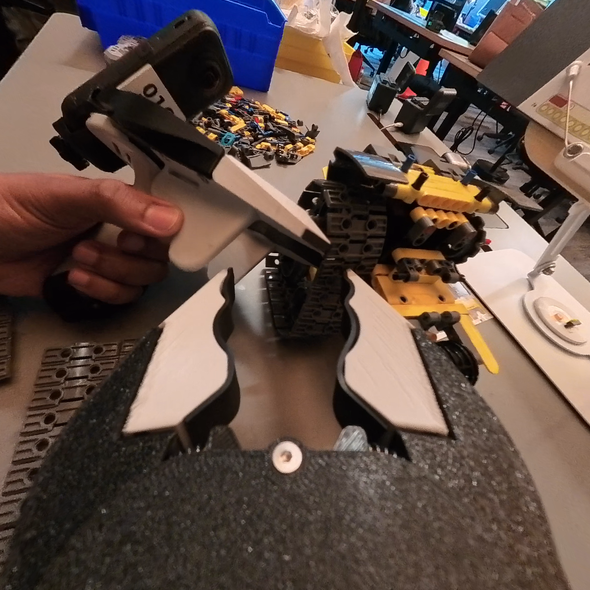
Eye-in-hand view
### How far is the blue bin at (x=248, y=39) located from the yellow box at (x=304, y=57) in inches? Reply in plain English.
Going straight from the blue bin at (x=248, y=39) to the yellow box at (x=304, y=57) covers 11.5 inches.

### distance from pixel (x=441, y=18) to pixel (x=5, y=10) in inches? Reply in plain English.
Measured point to point, pixel (x=441, y=18) and pixel (x=5, y=10) are 94.4 inches apart.

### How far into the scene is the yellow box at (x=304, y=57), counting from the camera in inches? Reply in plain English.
Relative to the camera, the yellow box at (x=304, y=57) sits at a depth of 24.8 inches.

